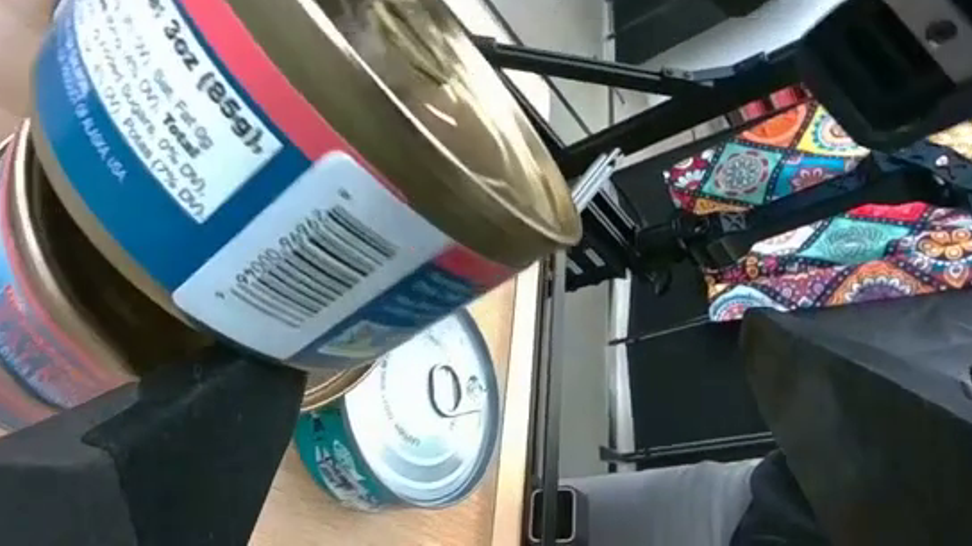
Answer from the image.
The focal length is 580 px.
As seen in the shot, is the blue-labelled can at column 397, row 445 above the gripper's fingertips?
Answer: no
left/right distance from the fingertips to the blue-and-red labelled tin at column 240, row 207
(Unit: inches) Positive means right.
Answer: -1.6
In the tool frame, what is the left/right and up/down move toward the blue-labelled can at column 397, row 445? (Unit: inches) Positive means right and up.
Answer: [-1.5, -3.4]
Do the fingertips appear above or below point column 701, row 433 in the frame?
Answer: above
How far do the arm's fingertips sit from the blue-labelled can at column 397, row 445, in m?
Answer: 0.117
